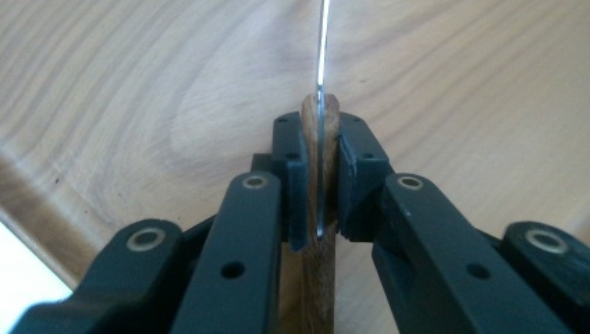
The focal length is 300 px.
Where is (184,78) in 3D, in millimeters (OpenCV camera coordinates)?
(-39, -31, 106)

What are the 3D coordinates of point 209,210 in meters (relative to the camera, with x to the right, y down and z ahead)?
(-0.031, 0.016, 0.108)

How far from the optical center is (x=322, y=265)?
9.2cm

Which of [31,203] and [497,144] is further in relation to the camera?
[497,144]

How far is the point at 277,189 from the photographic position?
73 mm

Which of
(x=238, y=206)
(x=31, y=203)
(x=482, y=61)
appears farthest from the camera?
(x=482, y=61)

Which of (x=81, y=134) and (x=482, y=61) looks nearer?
(x=81, y=134)

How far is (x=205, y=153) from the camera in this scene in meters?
0.108

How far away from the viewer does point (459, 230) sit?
6.1 centimetres

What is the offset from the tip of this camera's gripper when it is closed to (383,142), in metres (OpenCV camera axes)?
(0.030, -0.005, 0.011)

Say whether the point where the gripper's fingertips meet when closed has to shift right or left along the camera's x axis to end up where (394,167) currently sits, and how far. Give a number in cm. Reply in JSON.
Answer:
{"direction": "right", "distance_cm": 3.4}

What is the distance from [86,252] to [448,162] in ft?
0.452

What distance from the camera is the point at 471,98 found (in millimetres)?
125

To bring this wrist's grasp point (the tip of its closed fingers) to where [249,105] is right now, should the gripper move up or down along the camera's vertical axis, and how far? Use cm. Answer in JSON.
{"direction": "up", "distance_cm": 1.8}

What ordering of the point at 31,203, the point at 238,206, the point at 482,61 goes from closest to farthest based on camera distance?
the point at 238,206, the point at 31,203, the point at 482,61

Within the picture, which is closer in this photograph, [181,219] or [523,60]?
[181,219]

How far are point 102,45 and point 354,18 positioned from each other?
9.1 cm

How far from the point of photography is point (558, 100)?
5.21 inches

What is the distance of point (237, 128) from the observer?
10.9 centimetres

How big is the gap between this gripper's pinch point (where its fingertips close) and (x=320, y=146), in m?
0.019

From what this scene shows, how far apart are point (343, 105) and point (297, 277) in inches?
2.58

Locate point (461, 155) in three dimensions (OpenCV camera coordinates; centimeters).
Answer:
(6.9, -0.5, 12.4)

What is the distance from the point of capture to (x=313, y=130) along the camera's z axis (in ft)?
0.294

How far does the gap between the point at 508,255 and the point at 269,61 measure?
9.2 centimetres

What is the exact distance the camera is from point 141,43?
0.104 meters

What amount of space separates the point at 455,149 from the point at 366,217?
6.6 cm
